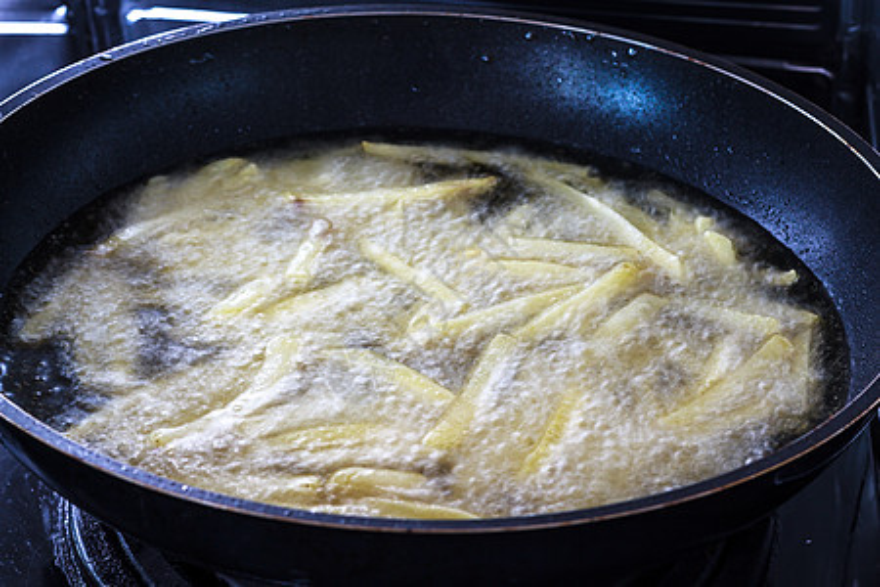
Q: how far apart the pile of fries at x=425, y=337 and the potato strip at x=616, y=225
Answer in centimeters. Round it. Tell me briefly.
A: approx 9 cm
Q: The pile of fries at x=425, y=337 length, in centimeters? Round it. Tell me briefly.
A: Maybe 25 cm.
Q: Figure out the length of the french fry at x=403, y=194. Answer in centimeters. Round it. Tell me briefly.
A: About 7 cm, I think.
